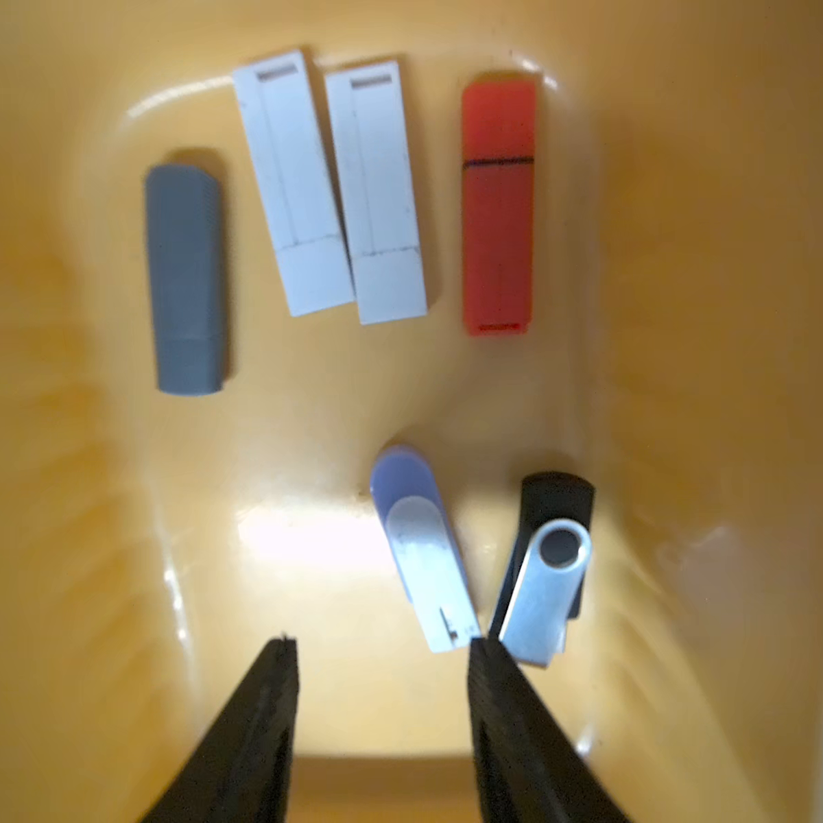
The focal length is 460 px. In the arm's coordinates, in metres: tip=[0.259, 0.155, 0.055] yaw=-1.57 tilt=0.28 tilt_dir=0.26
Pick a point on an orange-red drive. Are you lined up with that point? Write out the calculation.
Orange-red drive: pixel (496, 101)
Going straight down, the gripper lands at: (378, 555)
Offset right in the picture ≈ 0.026 m
Offset up in the picture ≈ 0.111 m
Picture right, in the arm's axes = (cos(yaw), sin(yaw)) = (cos(-1.57), sin(-1.57)) = (0.001, -1.000)
Picture up, in the arm's axes = (-sin(yaw), cos(yaw)) = (1.000, 0.001)
Move = offset right × picture right + offset up × picture up = 0.026 × (0.001, -1.000) + 0.111 × (1.000, 0.001) = (0.111, -0.026) m
Goal = tip + move = (0.259, 0.155) + (0.111, -0.026) = (0.370, 0.129) m
Length of the move = √(0.111² + (-0.026)²) = 0.114 m
Lined up (within 0.02 m)? 0.114 ≥ 0.02, so no
